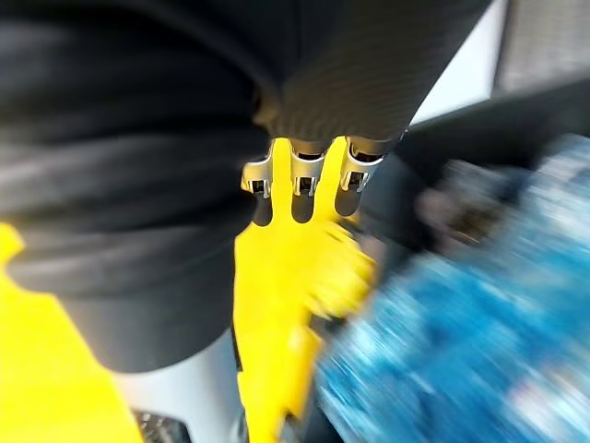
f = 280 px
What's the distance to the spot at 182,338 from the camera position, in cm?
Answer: Maybe 6.1 cm.
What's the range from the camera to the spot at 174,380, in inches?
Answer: Around 2.5 in.
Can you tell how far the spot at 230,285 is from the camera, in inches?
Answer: Somewhere near 2.7 in.
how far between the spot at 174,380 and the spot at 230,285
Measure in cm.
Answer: Somewhere around 2.4 cm.
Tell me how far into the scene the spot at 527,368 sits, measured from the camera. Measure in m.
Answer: Maybe 0.137 m.
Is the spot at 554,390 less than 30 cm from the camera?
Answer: yep
